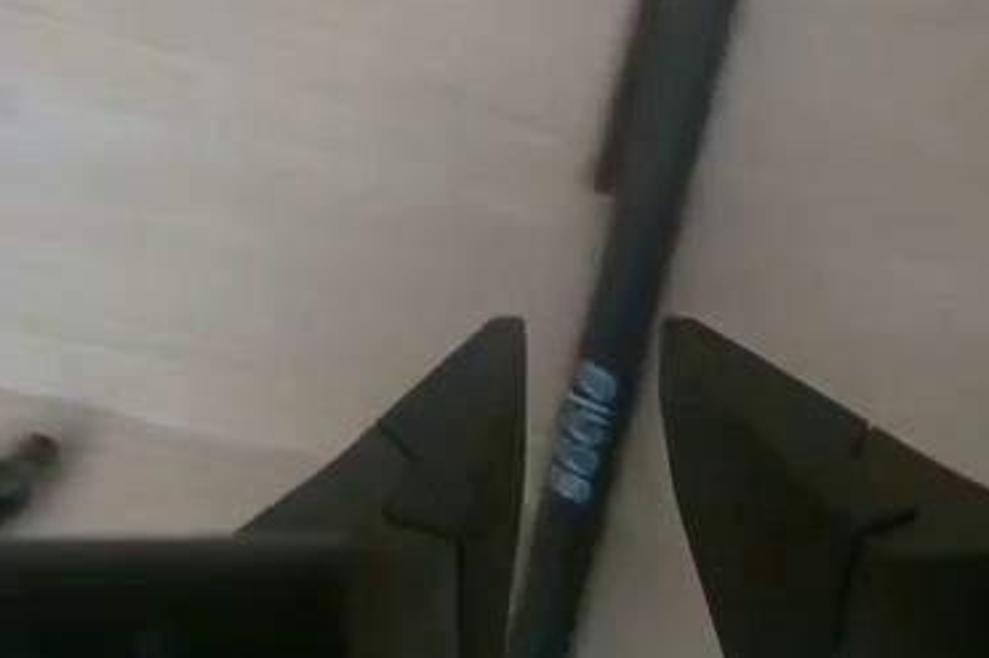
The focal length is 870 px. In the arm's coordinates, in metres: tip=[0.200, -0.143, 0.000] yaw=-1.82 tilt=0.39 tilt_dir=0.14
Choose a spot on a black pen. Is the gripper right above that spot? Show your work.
Black pen: at (641, 193)
Going straight down, the gripper lands at: (616, 342)
Gap right in the image ≈ 0.003 m
Gap up in the image ≈ 0.021 m
Image right, in the arm's axes = (cos(yaw), sin(yaw)) = (cos(-1.82), sin(-1.82)) = (-0.247, -0.969)
Image up, in the arm's axes = (-sin(yaw), cos(yaw)) = (0.969, -0.247)
Move = gap right × image right + gap up × image up = 0.003 × (-0.247, -0.969) + 0.021 × (0.969, -0.247) = (0.020, -0.008) m
Target = tip + move = (0.200, -0.143) + (0.020, -0.008) = (0.220, -0.151) m
Distance to move = √(0.020² + (-0.008)²) = 0.022 m
Lined up (within 0.02 m)? 0.022 ≥ 0.02, so no
